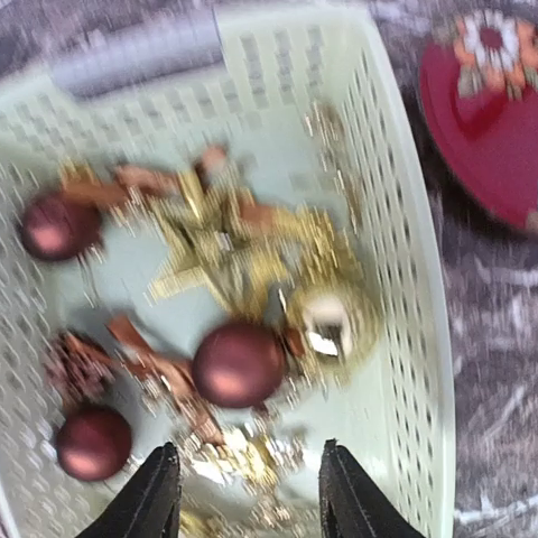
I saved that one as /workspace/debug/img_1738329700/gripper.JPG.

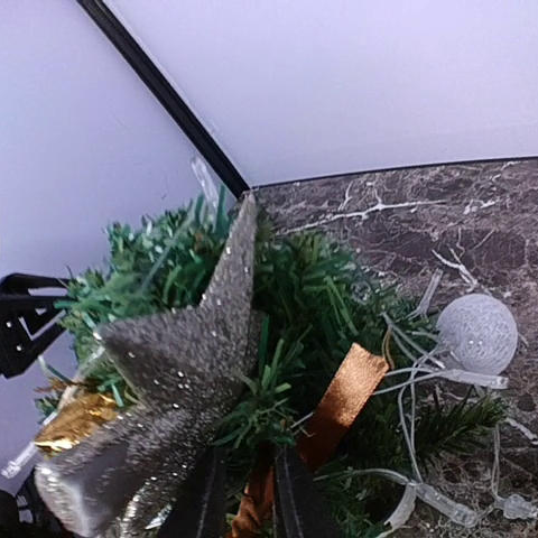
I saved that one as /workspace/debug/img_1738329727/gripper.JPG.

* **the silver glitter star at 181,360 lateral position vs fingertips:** Left: 0.6 inches
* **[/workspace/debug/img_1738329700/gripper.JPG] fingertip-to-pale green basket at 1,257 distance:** 6.6 inches
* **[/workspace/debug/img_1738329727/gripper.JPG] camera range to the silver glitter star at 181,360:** 3.4 inches
